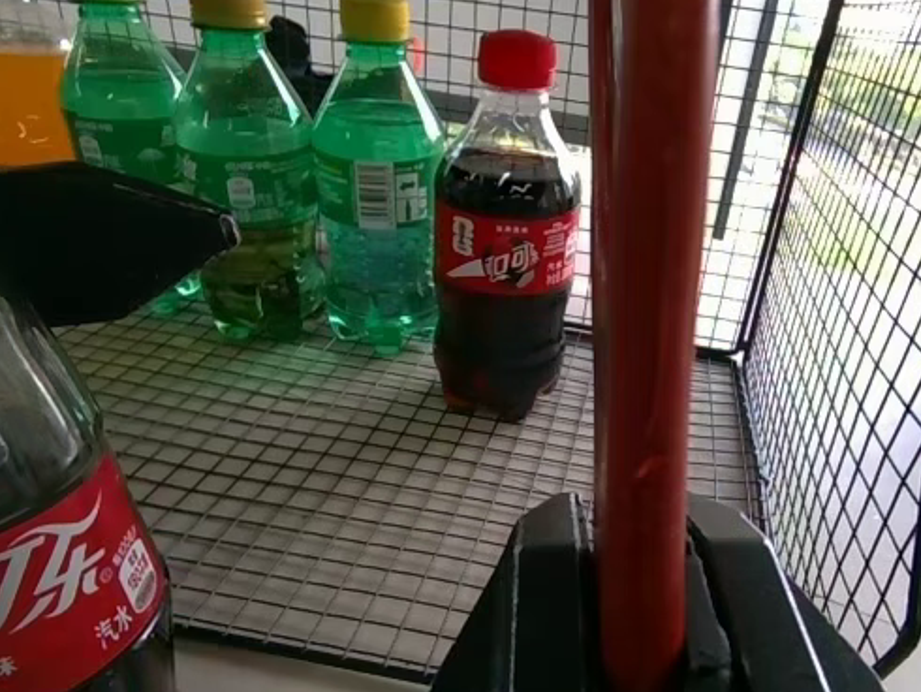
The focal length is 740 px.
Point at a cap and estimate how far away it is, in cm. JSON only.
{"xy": [517, 61], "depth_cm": 26.3}
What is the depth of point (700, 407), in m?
0.37
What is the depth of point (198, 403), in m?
0.32
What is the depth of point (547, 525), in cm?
8.1
